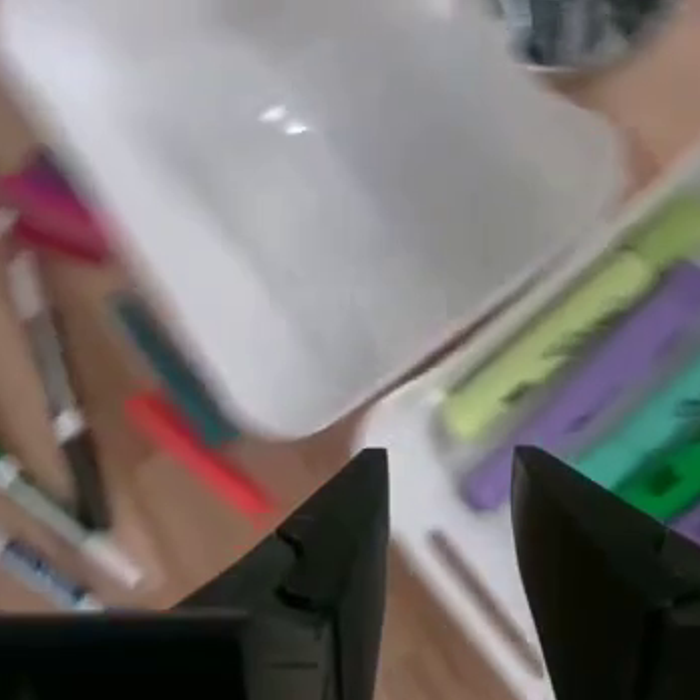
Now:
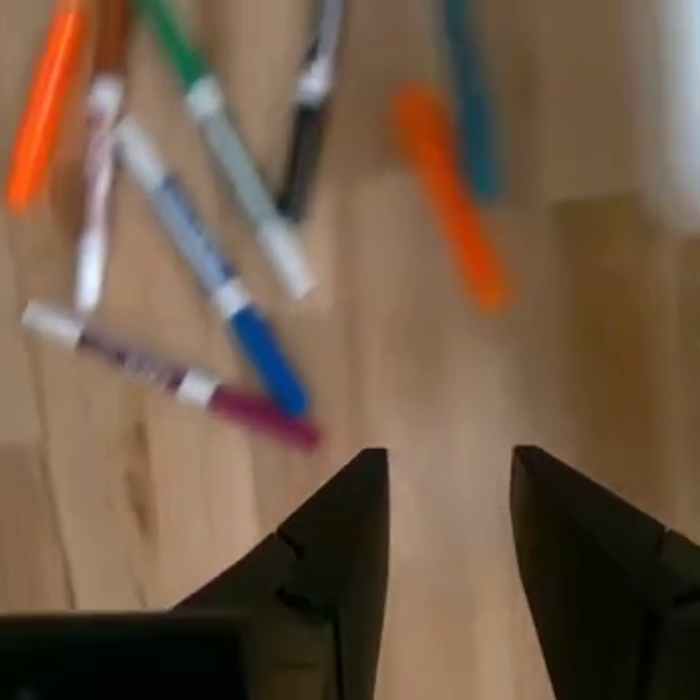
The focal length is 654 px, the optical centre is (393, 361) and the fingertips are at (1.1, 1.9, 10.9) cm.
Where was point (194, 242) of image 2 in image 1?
[43, 582]
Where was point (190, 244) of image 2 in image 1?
[40, 585]
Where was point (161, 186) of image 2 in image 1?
[5, 550]
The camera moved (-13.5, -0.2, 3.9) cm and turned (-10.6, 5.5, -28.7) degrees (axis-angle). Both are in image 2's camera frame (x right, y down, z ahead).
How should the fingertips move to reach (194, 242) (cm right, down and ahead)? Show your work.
In image 1: (43, 582)
Lens distortion: small
Corrected for the turn = (43, 582) rotated by (10.6, -5.5, 28.7) degrees = (-70, 252)
Disparity in x = -70 - 194 = -264 px
Pixels from centre = -70 - 393 = -463 px
Depth = (focal length * move right - pixels from centre * move ahead) / disparity = (654 * (-13.5) - (-463) * 3.9) / (-264) = (-8829 - (-1805.7)) / (-264) = -7023.3 / (-264) = 26.6 cm
Right of the camera = (x - centre x) * depth / focal length = (194 - 393) * 26.6 / 654 = -8.1 cm
Down from the camera = (y - centre y) * depth / focal length = (242 - 361) * 26.6 / 654 = -4.8 cm
From the fingertips = (right, down, depth) - fingertips = (-8.1, -4.8, 26.6) - (1.1, 1.9, 10.9) = (-9.2, -6.7, 15.7) cm
Would the fingertips close on that exact spot? no
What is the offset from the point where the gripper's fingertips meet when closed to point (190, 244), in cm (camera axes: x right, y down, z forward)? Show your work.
In image 1: (40, 585)
Lens distortion: small
Corrected for the turn = (40, 585) rotated by (10.6, -5.5, 28.7) degrees = (-74, 254)
Disparity in x = -74 - 190 = -264 px
Pixels from centre = -74 - 393 = -467 px
Depth = (focal length * move right - pixels from centre * move ahead) / disparity = (654 * (-13.5) - (-467) * 3.9) / (-264) = (-8829 - (-1821.3)) / (-264) = -7007.7 / (-264) = 26.5 cm
Right of the camera = (x - centre x) * depth / focal length = (190 - 393) * 26.5 / 654 = -8.2 cm
Down from the camera = (y - centre y) * depth / focal length = (244 - 361) * 26.5 / 654 = -4.7 cm
From the fingertips = (right, down, depth) - fingertips = (-8.2, -4.7, 26.5) - (1.1, 1.9, 10.9) = (-9.3, -6.6, 15.6) cm
Would the fingertips close on that exact spot? no
